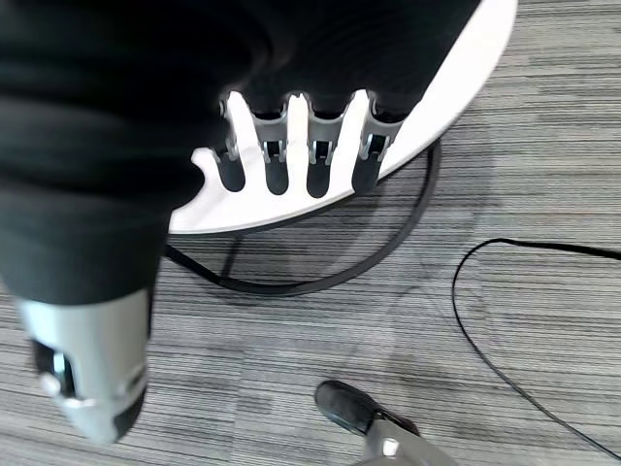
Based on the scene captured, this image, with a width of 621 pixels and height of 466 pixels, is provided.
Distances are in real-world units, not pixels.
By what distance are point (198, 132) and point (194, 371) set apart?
607 millimetres

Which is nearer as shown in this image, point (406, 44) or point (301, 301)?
point (406, 44)

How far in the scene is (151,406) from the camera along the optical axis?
0.58m

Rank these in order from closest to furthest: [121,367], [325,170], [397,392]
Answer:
[121,367]
[325,170]
[397,392]

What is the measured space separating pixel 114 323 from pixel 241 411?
1.870ft

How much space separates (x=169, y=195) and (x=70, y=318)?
2.9 centimetres

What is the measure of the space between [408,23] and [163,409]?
67.6 centimetres

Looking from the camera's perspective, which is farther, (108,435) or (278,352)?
(278,352)

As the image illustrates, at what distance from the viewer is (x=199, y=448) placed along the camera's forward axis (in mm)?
556

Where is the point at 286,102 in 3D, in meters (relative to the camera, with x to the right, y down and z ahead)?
(-0.004, -0.061, 0.128)

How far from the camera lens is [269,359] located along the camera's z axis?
0.56 meters

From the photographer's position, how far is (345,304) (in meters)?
0.55

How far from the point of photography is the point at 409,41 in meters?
0.07

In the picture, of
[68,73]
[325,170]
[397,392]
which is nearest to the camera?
[68,73]

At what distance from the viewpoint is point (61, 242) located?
0.05 meters

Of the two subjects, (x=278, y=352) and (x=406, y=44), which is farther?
(x=278, y=352)

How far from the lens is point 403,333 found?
0.53 m

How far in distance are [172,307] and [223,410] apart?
0.22 metres

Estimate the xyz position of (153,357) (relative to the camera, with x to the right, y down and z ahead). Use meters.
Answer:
(-0.276, 0.213, 0.596)

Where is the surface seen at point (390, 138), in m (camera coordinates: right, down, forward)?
(0.042, -0.049, 0.138)

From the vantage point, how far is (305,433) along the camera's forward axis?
532mm

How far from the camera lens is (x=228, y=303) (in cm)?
58.9
